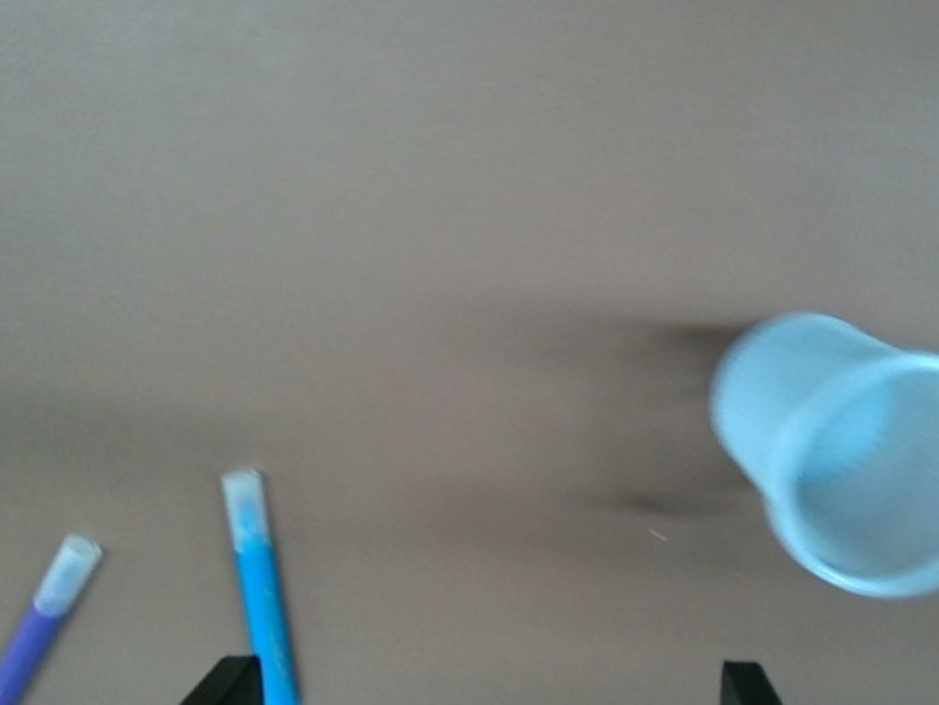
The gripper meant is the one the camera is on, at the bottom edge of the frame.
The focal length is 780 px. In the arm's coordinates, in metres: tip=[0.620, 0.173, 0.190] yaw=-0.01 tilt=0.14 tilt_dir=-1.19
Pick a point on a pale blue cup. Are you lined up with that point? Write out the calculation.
Pale blue cup: pixel (889, 454)
Spot straight below the gripper: (501, 423)
Gap right in the picture ≈ 0.172 m
Gap up in the picture ≈ -0.012 m
Picture right, in the arm's axes = (cos(yaw), sin(yaw)) = (cos(-0.01), sin(-0.01)) = (1.000, -0.010)
Picture up, in the arm's axes = (-sin(yaw), cos(yaw)) = (0.010, 1.000)
Move = gap right × picture right + gap up × picture up = 0.172 × (1.000, -0.010) + (-0.012) × (0.010, 1.000) = (0.172, -0.014) m
New position = tip + move = (0.620, 0.173) + (0.172, -0.014) = (0.792, 0.159) m
Distance to move = √(0.172² + (-0.014)²) = 0.173 m
Lined up (within 0.02 m)? 0.173 ≥ 0.02, so no
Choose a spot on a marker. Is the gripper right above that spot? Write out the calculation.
Marker: pixel (77, 559)
Spot straight below the gripper: (501, 423)
Gap right in the picture ≈ -0.195 m
Gap up in the picture ≈ -0.058 m
Picture right, in the arm's axes = (cos(yaw), sin(yaw)) = (cos(-0.01), sin(-0.01)) = (1.000, -0.010)
Picture up, in the arm's axes = (-sin(yaw), cos(yaw)) = (0.010, 1.000)
Move = gap right × picture right + gap up × picture up = -0.195 × (1.000, -0.010) + (-0.058) × (0.010, 1.000) = (-0.196, -0.056) m
New position = tip + move = (0.620, 0.173) + (-0.196, -0.056) = (0.424, 0.117) m
Distance to move = √((-0.196)² + (-0.056)²) = 0.204 m
Lined up (within 0.02 m)? 0.204 ≥ 0.02, so no
